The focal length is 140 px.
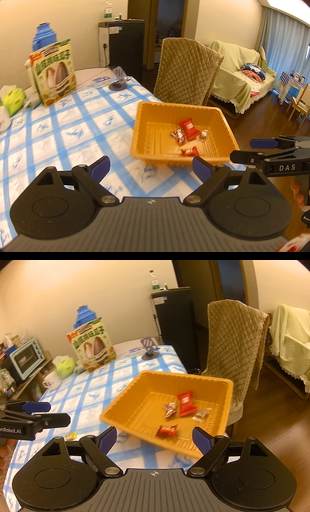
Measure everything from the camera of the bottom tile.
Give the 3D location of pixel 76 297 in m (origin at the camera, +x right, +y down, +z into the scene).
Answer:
(-0.732, -0.896, 0.987)

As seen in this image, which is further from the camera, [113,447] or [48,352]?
[48,352]

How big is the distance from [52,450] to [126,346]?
89.9cm

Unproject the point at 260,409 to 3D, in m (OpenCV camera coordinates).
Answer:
(1.010, 0.153, 1.116)

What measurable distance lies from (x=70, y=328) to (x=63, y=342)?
165 mm

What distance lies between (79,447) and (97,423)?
355 millimetres

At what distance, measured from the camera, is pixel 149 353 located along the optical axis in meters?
0.624

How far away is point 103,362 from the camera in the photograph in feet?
2.387

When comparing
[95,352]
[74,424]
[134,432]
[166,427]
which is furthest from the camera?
[95,352]

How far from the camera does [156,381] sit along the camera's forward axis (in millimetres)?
434

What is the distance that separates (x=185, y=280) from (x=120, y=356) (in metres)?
3.230

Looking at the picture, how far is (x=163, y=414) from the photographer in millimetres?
381

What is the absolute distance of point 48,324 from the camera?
3.495 feet

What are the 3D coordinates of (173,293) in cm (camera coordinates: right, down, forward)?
(13.4, -71.7, 85.1)

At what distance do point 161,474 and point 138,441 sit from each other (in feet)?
0.946

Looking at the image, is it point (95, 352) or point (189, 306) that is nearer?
point (95, 352)

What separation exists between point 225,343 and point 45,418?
869 millimetres

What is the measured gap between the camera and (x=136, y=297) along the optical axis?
42.78 inches

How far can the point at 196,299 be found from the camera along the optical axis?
2.598 meters

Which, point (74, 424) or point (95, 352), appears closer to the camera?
point (74, 424)

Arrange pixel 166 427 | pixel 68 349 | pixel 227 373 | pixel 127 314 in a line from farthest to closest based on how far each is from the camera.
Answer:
pixel 68 349 > pixel 127 314 > pixel 227 373 > pixel 166 427

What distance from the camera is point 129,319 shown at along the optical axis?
47.55 inches

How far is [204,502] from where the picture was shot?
0.126 ft
